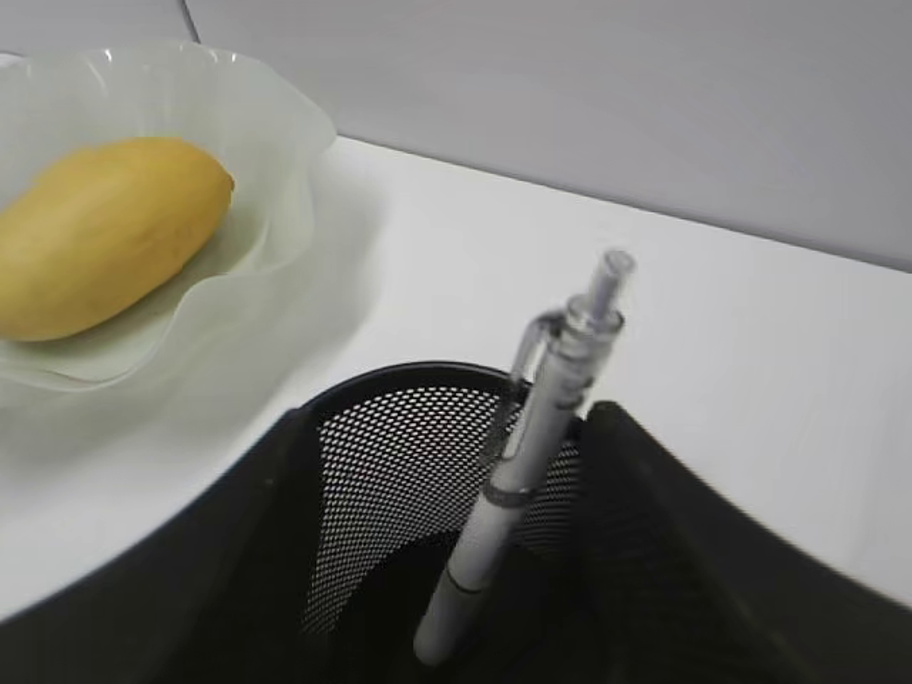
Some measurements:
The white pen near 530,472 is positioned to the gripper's right.
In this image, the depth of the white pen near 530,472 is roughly 5.1in.
